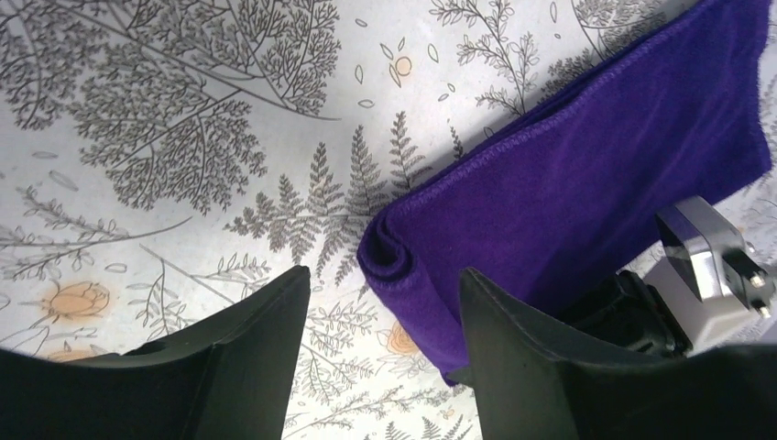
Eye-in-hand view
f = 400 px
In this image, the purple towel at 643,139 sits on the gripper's right.
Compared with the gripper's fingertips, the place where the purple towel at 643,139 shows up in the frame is higher.
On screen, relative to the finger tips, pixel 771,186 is higher.
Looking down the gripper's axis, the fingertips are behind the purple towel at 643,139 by 0.104 m.
